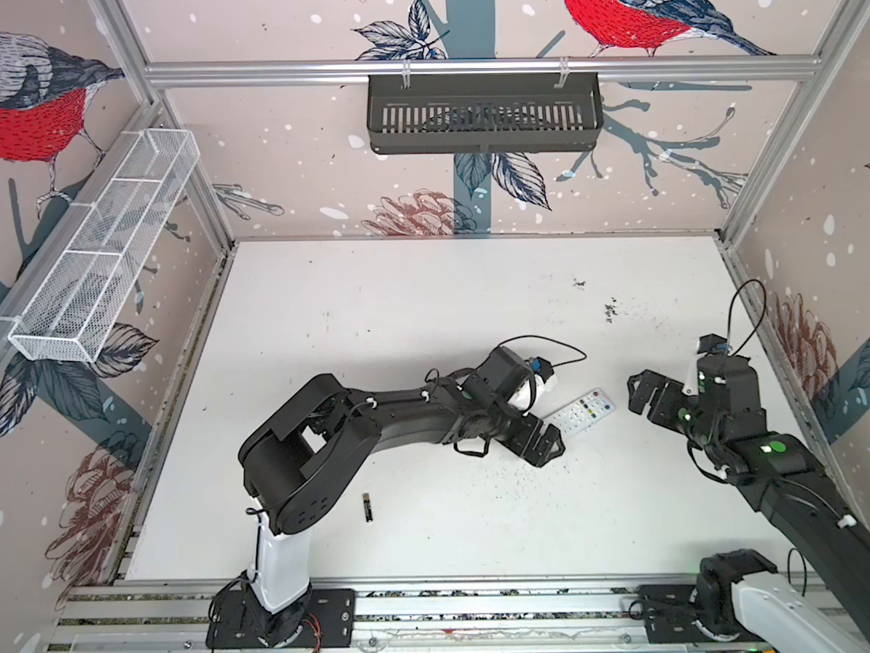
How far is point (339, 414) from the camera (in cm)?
54.0
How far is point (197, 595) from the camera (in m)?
0.785
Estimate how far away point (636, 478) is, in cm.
90.0
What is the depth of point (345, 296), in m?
1.148
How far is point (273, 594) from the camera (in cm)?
61.0
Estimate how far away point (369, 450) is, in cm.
51.2
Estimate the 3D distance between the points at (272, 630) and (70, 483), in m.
0.399
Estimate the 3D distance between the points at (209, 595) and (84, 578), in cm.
21.0
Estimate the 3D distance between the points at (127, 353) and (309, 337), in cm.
31.9
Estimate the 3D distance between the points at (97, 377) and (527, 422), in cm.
69.7
